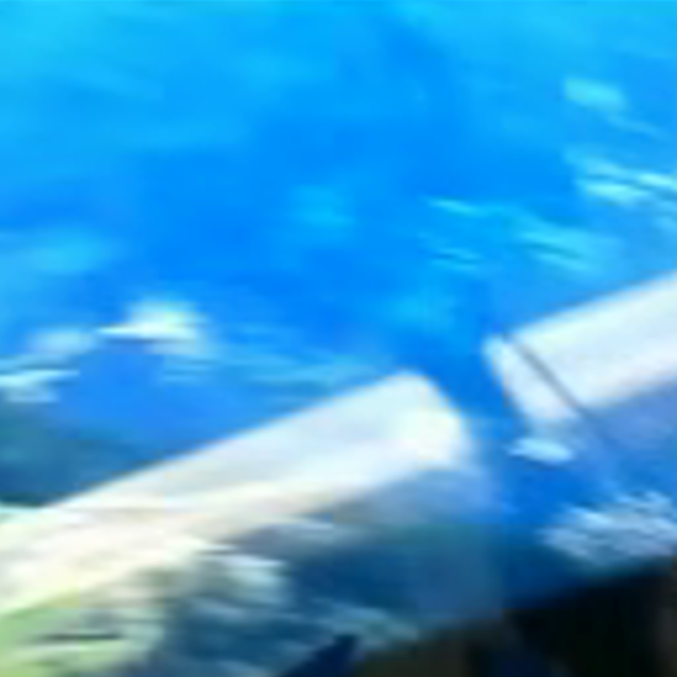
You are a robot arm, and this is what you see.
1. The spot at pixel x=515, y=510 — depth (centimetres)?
26 cm.
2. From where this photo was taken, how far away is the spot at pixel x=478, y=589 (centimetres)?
27 cm.
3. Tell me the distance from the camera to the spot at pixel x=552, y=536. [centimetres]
26 cm.
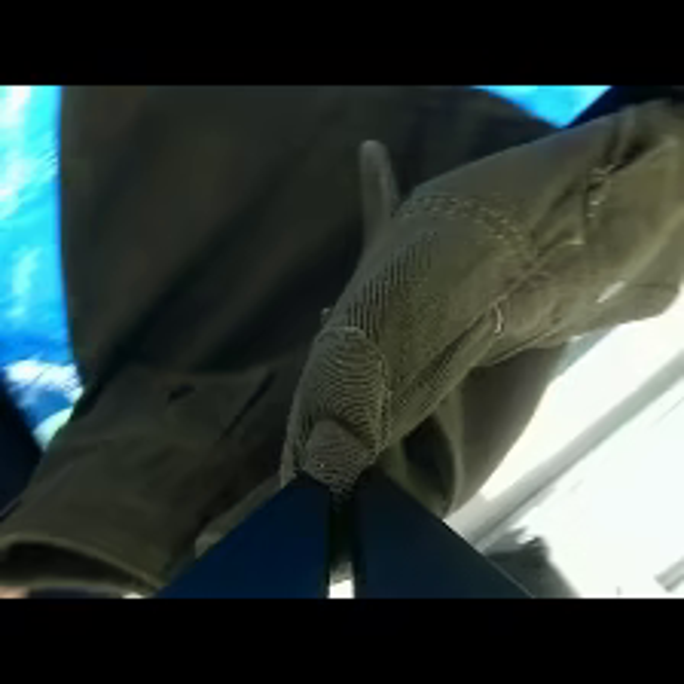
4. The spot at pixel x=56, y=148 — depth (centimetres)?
35 cm.
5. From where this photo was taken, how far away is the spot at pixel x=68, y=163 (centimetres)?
36 cm.
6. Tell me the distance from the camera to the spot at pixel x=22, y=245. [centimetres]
37 cm.
